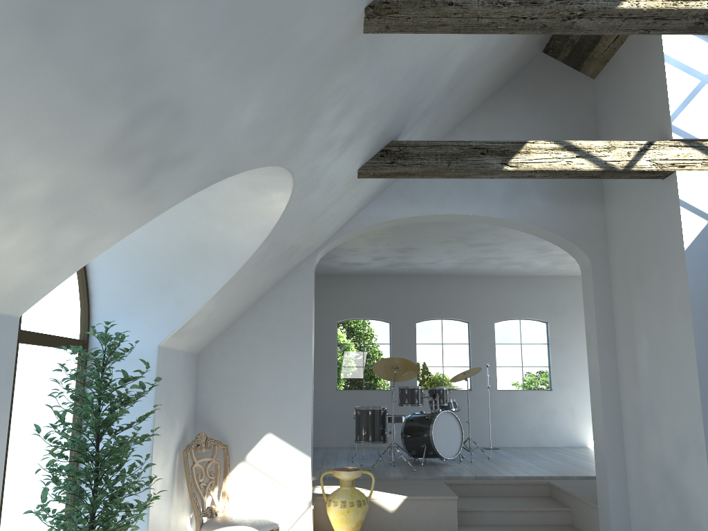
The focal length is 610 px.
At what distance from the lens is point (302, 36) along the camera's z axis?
2.39m

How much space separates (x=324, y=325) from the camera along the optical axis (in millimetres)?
10718

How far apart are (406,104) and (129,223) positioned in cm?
222

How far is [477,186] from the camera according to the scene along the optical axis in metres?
5.82

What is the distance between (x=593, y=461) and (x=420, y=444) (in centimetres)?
243

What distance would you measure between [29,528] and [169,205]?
229 centimetres

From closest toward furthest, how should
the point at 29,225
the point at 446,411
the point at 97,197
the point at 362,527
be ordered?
1. the point at 29,225
2. the point at 97,197
3. the point at 362,527
4. the point at 446,411

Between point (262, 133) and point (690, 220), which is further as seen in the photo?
point (690, 220)

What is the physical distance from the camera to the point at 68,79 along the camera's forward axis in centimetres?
166

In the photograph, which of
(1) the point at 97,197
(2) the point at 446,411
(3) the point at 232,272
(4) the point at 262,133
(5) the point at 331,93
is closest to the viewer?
(1) the point at 97,197

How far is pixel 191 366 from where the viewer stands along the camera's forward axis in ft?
17.2

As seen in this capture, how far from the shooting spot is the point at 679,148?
457cm

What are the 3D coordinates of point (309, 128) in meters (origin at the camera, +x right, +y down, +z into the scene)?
(-0.23, -0.71, 3.19)

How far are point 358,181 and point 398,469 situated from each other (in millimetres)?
4294

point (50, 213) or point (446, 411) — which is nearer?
point (50, 213)

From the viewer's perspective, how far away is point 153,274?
4.31 m

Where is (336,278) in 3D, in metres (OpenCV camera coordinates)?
(-0.31, 0.23, 10.88)

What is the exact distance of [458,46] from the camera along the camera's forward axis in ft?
13.0

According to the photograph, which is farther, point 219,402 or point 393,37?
point 219,402

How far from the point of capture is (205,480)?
5.29 metres

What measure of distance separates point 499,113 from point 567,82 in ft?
2.50

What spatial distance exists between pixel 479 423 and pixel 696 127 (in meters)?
6.93

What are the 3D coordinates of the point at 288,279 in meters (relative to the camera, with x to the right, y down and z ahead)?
(-0.60, 0.13, 5.63)
